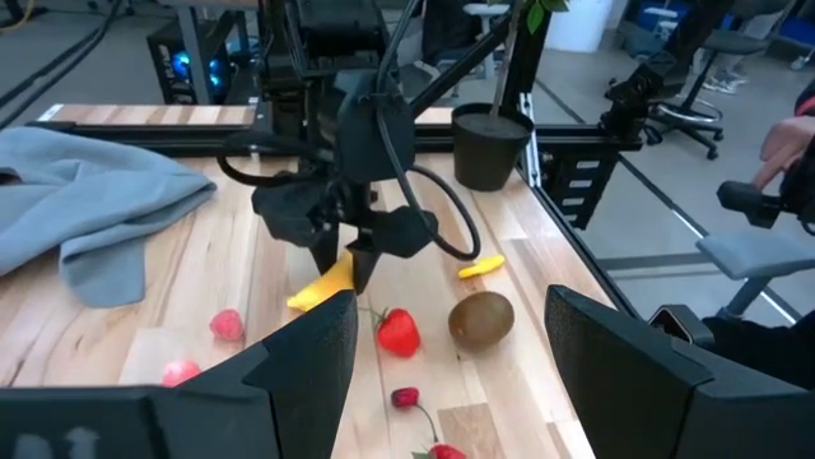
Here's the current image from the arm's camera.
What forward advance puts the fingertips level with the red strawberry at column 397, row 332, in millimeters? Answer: 230 mm
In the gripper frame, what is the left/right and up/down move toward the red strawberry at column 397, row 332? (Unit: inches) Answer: Left 0.9 in, then down 6.3 in
